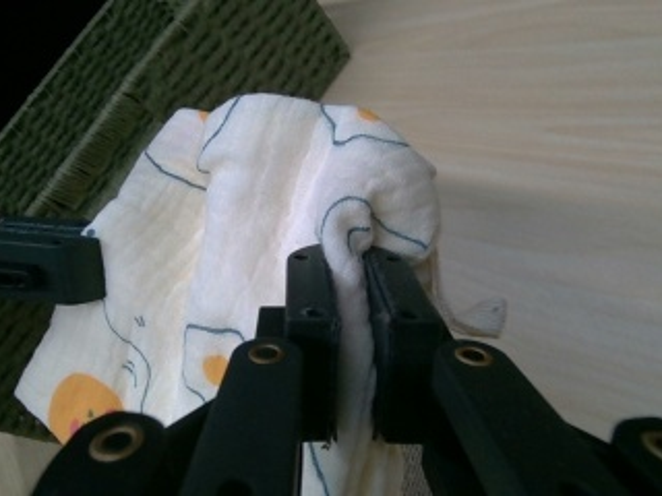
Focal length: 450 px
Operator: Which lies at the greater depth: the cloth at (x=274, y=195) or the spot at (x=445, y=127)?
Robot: The spot at (x=445, y=127) is further away.
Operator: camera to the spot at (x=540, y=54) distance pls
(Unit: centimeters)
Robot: Roughly 26.8 cm.
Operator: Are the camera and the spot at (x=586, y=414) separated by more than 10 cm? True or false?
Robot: true
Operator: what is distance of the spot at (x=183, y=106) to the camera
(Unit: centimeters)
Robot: It's roughly 29.7 cm from the lens.
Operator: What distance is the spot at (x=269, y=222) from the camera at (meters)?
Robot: About 0.099 m from the camera.
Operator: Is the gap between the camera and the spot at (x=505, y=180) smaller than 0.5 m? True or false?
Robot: true
